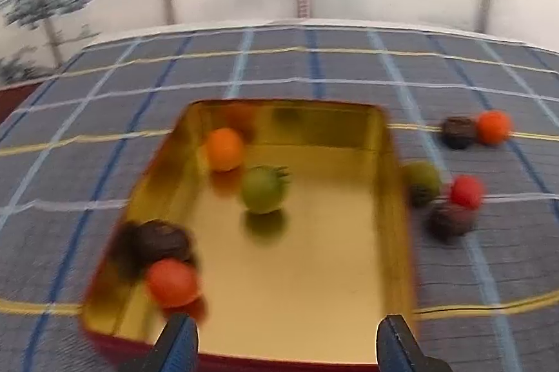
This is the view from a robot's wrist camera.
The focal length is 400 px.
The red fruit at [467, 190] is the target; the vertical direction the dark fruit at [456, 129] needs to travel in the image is down.
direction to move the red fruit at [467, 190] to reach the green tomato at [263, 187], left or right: left
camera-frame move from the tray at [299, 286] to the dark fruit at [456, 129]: 16 centimeters right, 13 centimeters up and 10 centimeters forward
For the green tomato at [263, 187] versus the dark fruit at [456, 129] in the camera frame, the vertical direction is down.
